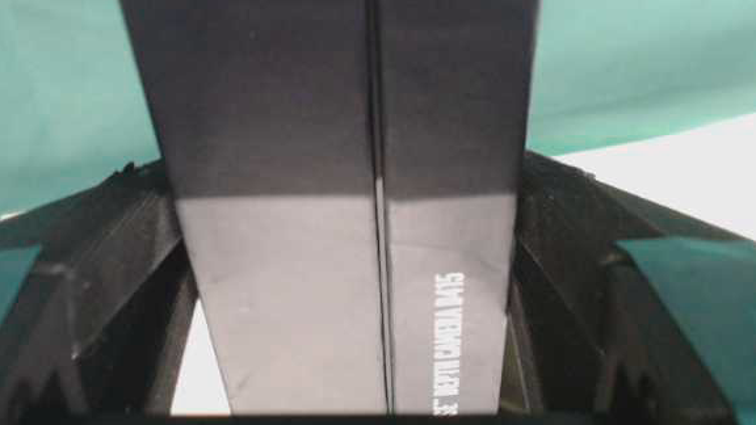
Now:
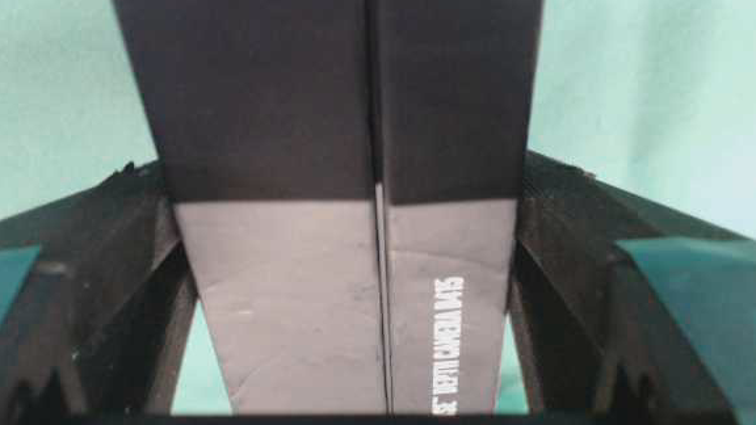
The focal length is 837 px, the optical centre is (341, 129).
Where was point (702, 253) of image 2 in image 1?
on the gripper
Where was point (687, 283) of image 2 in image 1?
on the gripper
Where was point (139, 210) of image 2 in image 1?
on the gripper
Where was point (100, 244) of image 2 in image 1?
on the gripper
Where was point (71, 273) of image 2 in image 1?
on the gripper
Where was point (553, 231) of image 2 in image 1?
on the gripper
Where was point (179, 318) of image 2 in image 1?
on the gripper
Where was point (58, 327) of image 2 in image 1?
on the gripper
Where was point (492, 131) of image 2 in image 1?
moved
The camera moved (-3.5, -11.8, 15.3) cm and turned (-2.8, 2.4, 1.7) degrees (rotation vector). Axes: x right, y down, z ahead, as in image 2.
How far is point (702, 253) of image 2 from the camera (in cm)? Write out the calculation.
Match in image 1: it moves with the camera, so can't triangulate
Depth by eye: about 9.7 cm
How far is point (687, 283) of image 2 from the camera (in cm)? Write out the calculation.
Match in image 1: it moves with the camera, so can't triangulate
Depth by eye: about 9.1 cm
